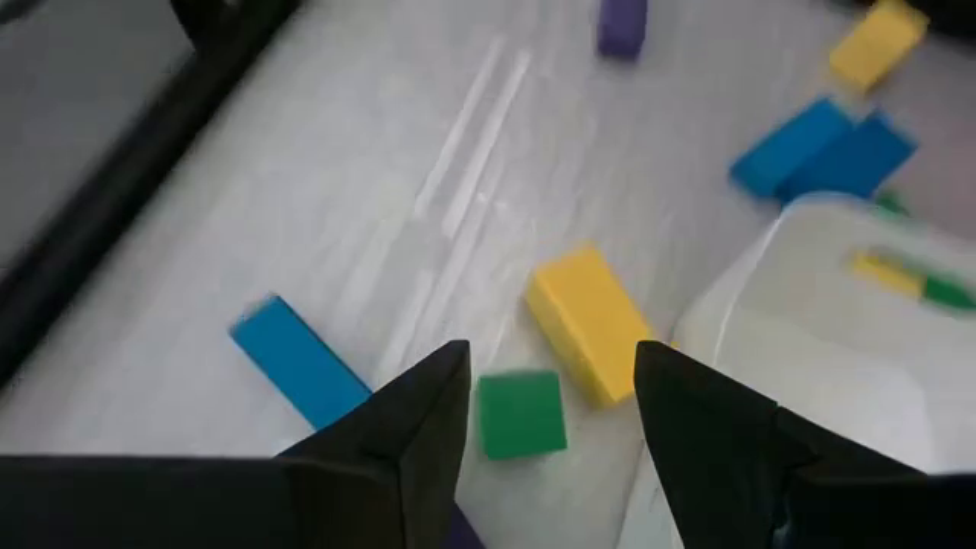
Trading the positions of the loose green cube located at x=520, y=412 and the blue bar located at x=298, y=362, which of them, the loose green cube located at x=520, y=412 or the blue bar located at x=298, y=362, moves to the left? the loose green cube
Relative to the blue bar located at x=298, y=362, is steering to the left a move away from or toward it? toward
